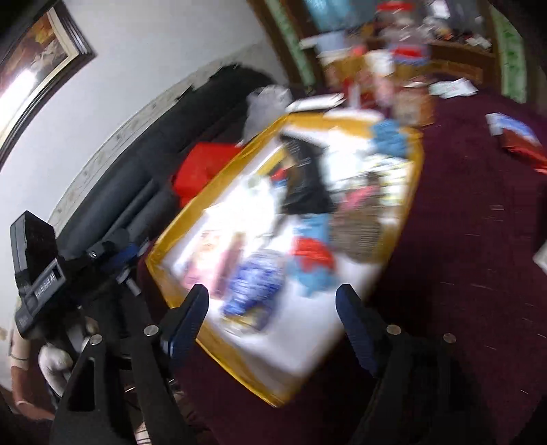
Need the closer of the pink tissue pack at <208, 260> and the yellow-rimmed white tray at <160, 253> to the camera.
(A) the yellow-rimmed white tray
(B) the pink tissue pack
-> B
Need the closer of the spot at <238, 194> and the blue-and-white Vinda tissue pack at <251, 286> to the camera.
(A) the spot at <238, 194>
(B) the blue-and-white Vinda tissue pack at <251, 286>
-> B
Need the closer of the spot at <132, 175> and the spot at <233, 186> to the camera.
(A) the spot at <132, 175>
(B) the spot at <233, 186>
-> B
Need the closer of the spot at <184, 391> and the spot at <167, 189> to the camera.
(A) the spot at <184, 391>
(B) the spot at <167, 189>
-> A
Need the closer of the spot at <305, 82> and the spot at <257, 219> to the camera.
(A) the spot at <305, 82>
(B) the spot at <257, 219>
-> B
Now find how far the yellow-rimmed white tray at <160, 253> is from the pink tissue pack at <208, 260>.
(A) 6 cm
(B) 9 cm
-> B
